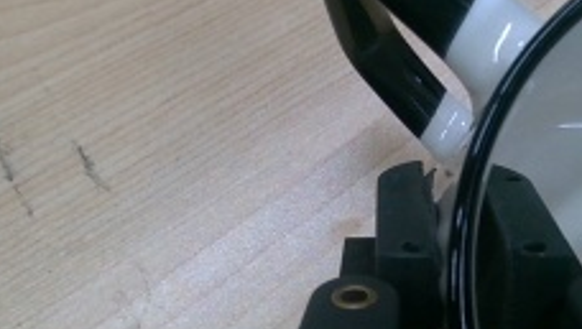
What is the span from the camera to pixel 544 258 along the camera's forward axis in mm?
70

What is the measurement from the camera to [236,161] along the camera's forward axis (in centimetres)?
17.1

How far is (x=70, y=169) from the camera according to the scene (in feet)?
0.58

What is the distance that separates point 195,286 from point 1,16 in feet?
0.35

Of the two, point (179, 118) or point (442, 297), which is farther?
point (179, 118)

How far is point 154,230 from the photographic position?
170mm

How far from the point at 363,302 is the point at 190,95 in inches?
4.74

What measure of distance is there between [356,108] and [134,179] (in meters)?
0.07

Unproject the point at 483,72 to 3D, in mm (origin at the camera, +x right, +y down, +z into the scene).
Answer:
(32, -15, 88)

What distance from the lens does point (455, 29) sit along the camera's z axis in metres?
0.09

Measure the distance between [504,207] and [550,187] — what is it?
0.05m

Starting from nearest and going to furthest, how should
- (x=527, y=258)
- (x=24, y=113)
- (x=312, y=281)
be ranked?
(x=527, y=258), (x=312, y=281), (x=24, y=113)

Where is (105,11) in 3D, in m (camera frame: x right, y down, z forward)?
(-0.057, -0.048, 0.189)

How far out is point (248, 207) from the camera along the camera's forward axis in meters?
0.17

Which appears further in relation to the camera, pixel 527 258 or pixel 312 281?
pixel 312 281

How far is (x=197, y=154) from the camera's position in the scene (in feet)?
0.57

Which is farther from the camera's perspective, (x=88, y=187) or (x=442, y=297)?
(x=88, y=187)

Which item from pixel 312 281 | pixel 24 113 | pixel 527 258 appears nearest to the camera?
pixel 527 258

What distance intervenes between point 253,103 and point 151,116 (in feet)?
0.10

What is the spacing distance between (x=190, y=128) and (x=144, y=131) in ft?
0.05

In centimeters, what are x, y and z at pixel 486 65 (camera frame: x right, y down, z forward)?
(3.2, -1.7, 8.8)

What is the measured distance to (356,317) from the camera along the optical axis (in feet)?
0.22

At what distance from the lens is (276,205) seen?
166 mm
